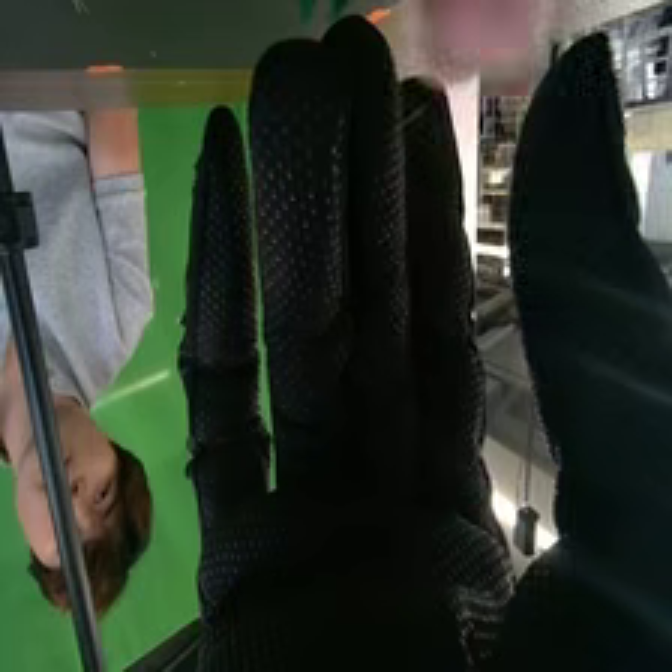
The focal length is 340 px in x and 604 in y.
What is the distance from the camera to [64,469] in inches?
13.14

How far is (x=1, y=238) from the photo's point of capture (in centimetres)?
28.8

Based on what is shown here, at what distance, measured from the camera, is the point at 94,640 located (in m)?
0.363

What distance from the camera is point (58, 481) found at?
32.8 centimetres
